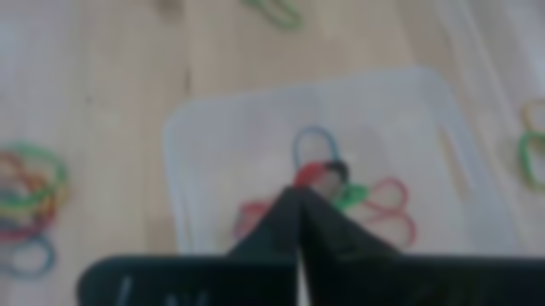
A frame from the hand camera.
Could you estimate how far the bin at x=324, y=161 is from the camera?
roughly 10 in

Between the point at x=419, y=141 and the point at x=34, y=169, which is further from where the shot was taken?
the point at x=419, y=141

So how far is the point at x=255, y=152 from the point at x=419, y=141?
roughly 6 in

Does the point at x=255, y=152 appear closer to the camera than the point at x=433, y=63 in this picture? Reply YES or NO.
YES

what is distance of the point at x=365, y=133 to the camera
roughly 10 in

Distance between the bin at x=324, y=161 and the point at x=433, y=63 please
roughly 6 in

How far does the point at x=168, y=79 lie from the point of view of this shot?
roughly 10 in

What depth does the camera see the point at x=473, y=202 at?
roughly 10 in

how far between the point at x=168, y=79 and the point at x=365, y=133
roughly 7 in

